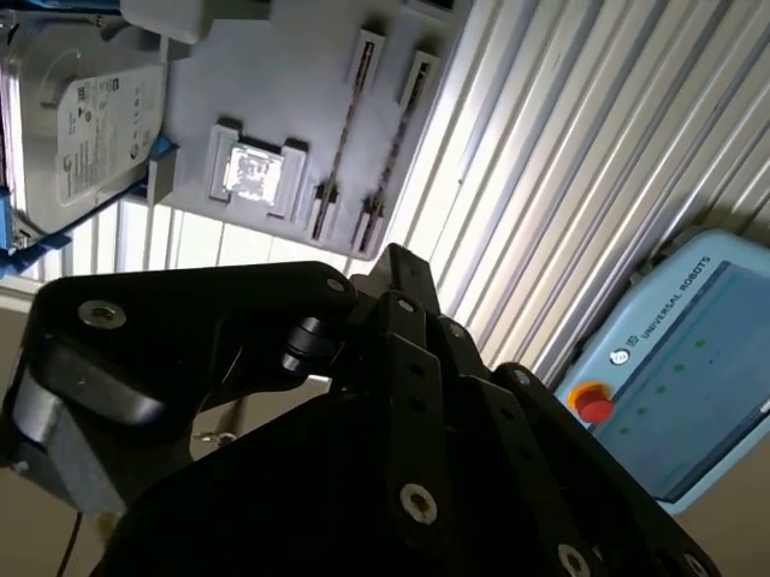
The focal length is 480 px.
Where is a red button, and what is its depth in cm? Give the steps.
Location: (592, 403)
Edge pixels: (582, 392), (604, 419)
Apparent size = sqrt((604 - 582)^2 + (419 - 392)^2) = 35 px
Actual size: about 2.9 cm
Distance = focal length * actual size / apparent size = 480 * 2.9 / 35 = 39.8 cm
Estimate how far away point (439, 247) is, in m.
0.384
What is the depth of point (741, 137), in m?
0.348
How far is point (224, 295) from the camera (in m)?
0.093
